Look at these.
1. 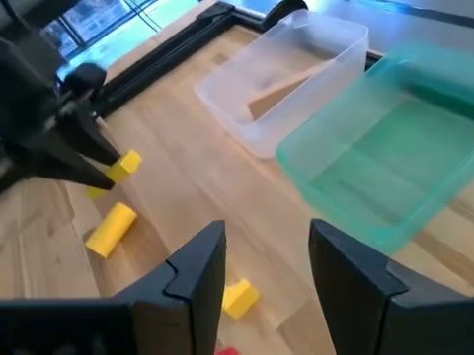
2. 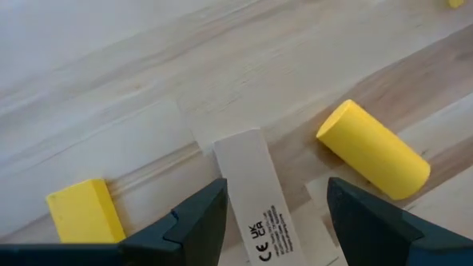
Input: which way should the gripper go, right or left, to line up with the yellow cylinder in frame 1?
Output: Left.
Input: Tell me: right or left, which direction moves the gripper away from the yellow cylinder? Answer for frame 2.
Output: Left.
